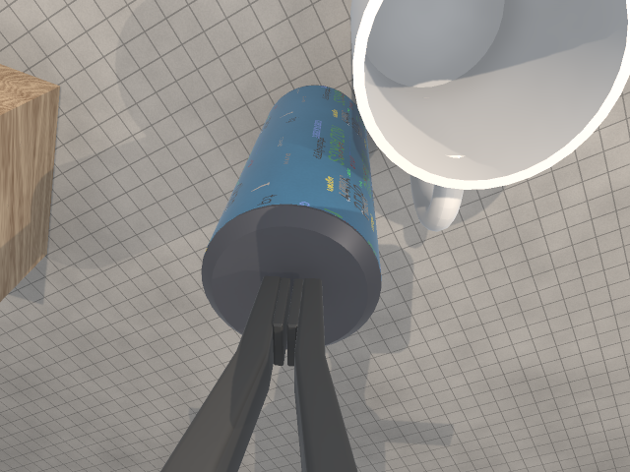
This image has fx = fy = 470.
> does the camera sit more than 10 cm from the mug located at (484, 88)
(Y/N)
Y.
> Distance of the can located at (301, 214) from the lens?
12.3 cm.
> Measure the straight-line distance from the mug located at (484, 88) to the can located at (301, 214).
11.9 cm.
